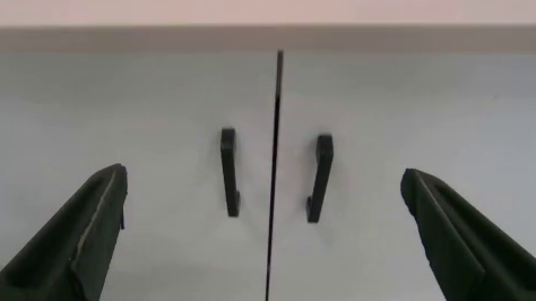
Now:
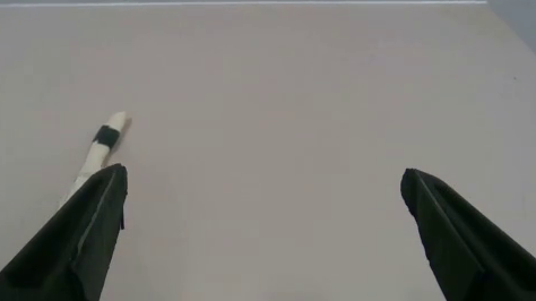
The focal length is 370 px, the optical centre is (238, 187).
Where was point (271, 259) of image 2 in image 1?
out of view
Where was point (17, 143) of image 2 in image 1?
out of view
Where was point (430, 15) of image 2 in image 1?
out of view
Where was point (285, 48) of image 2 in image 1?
out of view
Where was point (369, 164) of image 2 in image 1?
out of view
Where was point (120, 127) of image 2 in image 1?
out of view
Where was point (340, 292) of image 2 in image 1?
out of view
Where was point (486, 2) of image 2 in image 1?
out of view
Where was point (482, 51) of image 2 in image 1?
out of view
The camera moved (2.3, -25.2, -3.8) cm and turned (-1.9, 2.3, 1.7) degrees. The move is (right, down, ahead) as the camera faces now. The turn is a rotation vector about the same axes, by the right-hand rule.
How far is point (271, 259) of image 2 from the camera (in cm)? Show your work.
Same point in image 1: out of view, so can't triangulate
Depth: about 32.4 cm
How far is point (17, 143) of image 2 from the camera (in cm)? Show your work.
Same point in image 1: out of view, so can't triangulate
Depth: about 41.8 cm
